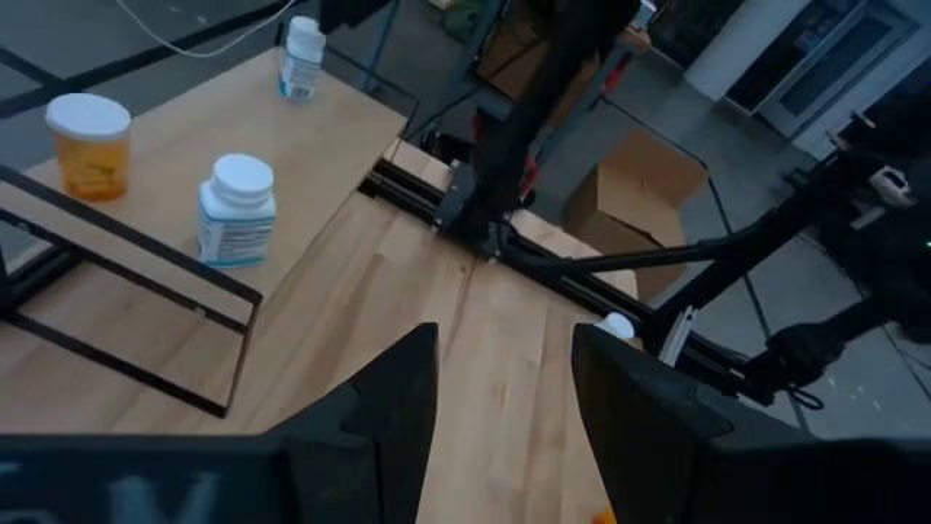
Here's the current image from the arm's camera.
Which direction on screen, down or up, brings the white bottle located at (x=237, y=198) to the orange medicine bottle located at (x=89, y=118)? Answer: up
Compared with the white bottle located at (x=237, y=198), is the orange medicine bottle located at (x=89, y=118) further right or left in the photo? Answer: left
